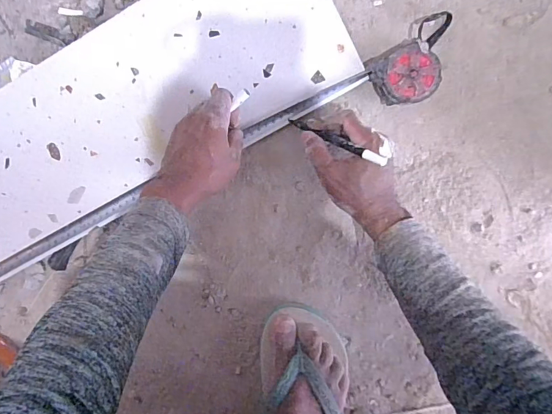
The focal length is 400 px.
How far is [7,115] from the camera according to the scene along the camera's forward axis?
1.454 feet

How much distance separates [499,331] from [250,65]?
0.358 metres

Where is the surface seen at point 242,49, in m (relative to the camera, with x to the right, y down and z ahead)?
(-0.042, -0.187, 0.467)

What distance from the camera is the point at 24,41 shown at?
455mm

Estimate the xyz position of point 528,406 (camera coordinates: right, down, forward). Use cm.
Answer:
(18.6, 15.1, 36.3)

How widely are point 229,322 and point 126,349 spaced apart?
260 millimetres

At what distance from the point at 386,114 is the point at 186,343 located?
40.1cm

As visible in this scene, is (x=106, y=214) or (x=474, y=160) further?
(x=474, y=160)

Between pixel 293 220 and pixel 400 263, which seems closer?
pixel 400 263

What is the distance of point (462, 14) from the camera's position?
1.678 feet

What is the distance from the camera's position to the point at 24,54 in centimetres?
45.8

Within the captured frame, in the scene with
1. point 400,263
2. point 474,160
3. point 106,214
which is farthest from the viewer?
point 474,160

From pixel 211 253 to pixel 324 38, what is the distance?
0.300 m

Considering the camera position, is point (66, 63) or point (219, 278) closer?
point (66, 63)

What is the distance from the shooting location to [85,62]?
17.40 inches

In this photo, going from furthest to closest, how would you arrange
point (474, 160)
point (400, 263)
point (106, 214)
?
point (474, 160) > point (106, 214) > point (400, 263)

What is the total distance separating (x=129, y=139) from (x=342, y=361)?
389mm

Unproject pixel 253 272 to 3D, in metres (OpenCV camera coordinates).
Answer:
(-0.035, 0.086, 0.551)

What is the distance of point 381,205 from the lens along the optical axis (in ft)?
1.450

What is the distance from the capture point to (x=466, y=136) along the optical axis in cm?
53.6

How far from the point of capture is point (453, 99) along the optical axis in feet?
1.736

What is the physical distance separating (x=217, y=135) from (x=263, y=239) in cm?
18.3

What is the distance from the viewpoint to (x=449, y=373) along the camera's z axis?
1.356 feet
